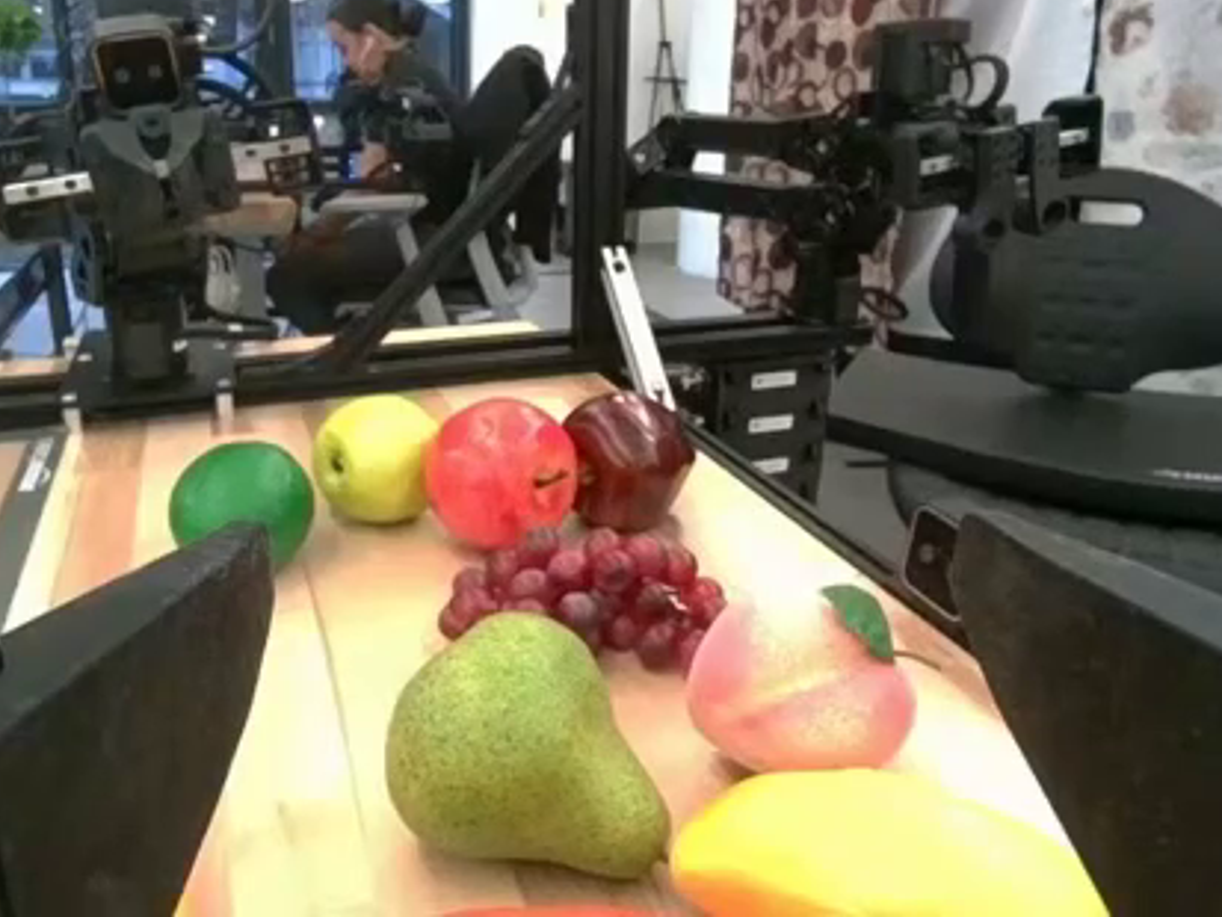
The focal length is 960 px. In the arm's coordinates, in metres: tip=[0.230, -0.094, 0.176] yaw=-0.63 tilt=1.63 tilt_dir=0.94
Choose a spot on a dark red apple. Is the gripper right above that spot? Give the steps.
Dark red apple: pixel (628, 433)
Where the gripper would land: below the picture
Offset right in the picture ≈ 0.048 m
Offset up in the picture ≈ 0.416 m
Picture right, in the arm's axes = (cos(yaw), sin(yaw)) = (cos(-0.63), sin(-0.63)) = (0.808, -0.589)
Picture up, in the arm's axes = (-sin(yaw), cos(yaw)) = (0.589, 0.808)
Move = offset right × picture right + offset up × picture up = 0.048 × (0.808, -0.589) + 0.416 × (0.589, 0.808) = (0.284, 0.308) m
Target = tip + move = (0.230, -0.094) + (0.284, 0.308) = (0.514, 0.214) m
Length of the move = √(0.284² + 0.308²) = 0.419 m
Lined up (within 0.02 m)? 0.419 ≥ 0.02, so no
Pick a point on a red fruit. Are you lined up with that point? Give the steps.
Red fruit: pixel (498, 468)
Where the gripper would land: below the picture
Offset right in the picture ≈ -0.024 m
Offset up in the picture ≈ 0.367 m
Picture right, in the arm's axes = (cos(yaw), sin(yaw)) = (cos(-0.63), sin(-0.63)) = (0.808, -0.589)
Picture up, in the arm's axes = (-sin(yaw), cos(yaw)) = (0.589, 0.808)
Move = offset right × picture right + offset up × picture up = -0.024 × (0.808, -0.589) + 0.367 × (0.589, 0.808) = (0.197, 0.311) m
Target = tip + move = (0.230, -0.094) + (0.197, 0.311) = (0.427, 0.217) m
Length of the move = √(0.197² + 0.311²) = 0.368 m
Lined up (within 0.02 m)? 0.368 ≥ 0.02, so no
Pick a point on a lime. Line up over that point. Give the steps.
Lime: pixel (241, 483)
Where the gripper would land: below the picture
Offset right in the picture ≈ -0.153 m
Offset up in the picture ≈ 0.349 m
Picture right, in the arm's axes = (cos(yaw), sin(yaw)) = (cos(-0.63), sin(-0.63)) = (0.808, -0.589)
Picture up, in the arm's axes = (-sin(yaw), cos(yaw)) = (0.589, 0.808)
Move = offset right × picture right + offset up × picture up = -0.153 × (0.808, -0.589) + 0.349 × (0.589, 0.808) = (0.082, 0.372) m
Target = tip + move = (0.230, -0.094) + (0.082, 0.372) = (0.312, 0.278) m
Length of the move = √(0.082² + 0.372²) = 0.381 m
Lined up to begin with (within 0.02 m)? 0.381 ≥ 0.02, so no
